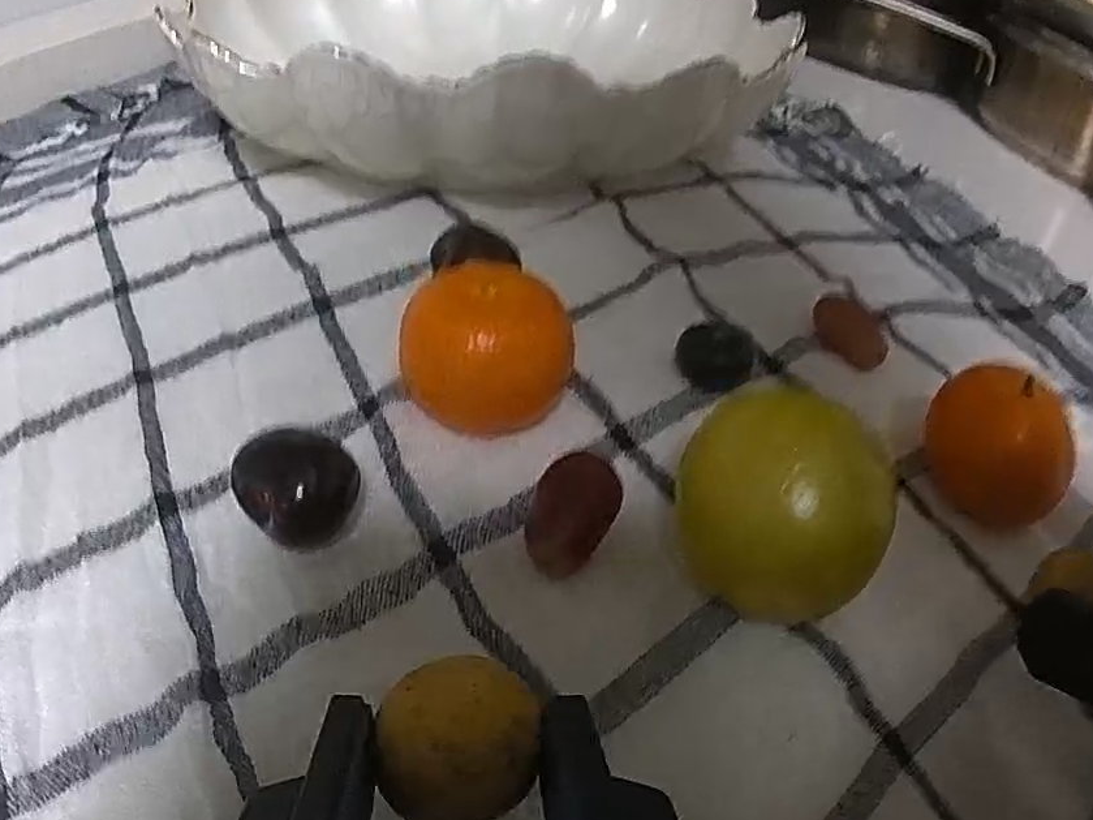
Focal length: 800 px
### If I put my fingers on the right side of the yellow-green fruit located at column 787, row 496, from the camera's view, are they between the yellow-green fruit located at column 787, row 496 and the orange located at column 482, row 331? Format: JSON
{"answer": "no"}

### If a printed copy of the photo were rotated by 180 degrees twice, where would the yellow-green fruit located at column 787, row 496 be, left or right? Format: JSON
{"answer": "right"}

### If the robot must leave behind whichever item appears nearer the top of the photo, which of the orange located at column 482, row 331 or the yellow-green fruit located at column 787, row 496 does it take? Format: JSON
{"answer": "the yellow-green fruit"}

